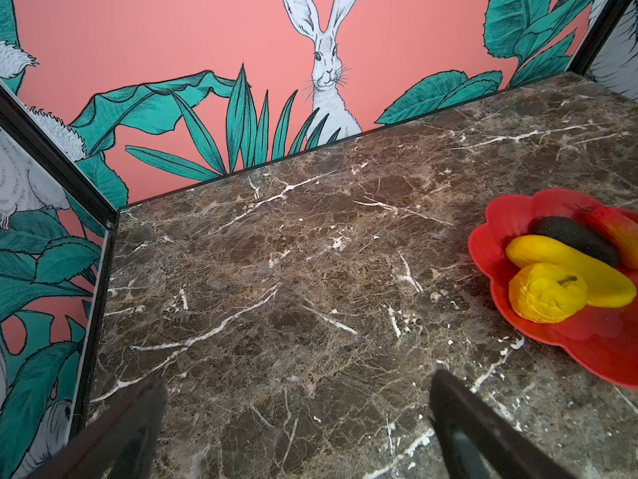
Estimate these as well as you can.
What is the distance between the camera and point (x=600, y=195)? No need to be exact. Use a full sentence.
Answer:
Point (x=600, y=195) sits 49 centimeters from the camera.
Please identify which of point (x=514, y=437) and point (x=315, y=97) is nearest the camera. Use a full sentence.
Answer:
Of point (x=514, y=437) and point (x=315, y=97), the one in front from the camera's view is point (x=514, y=437).
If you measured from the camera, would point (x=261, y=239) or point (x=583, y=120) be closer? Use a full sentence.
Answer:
Out of point (x=261, y=239) and point (x=583, y=120), closest to the camera is point (x=261, y=239).
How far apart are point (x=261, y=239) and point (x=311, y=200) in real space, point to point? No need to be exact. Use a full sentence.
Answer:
The segment joining point (x=261, y=239) and point (x=311, y=200) has a length of 12 centimeters.
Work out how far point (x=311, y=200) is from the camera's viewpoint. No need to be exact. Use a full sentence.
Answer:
The depth of point (x=311, y=200) is 53 centimeters.
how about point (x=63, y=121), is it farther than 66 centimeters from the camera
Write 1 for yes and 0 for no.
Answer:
0
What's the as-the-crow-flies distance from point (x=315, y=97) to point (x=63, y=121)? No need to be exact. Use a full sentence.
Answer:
The estimated distance from point (x=63, y=121) to point (x=315, y=97) is 46 centimeters.
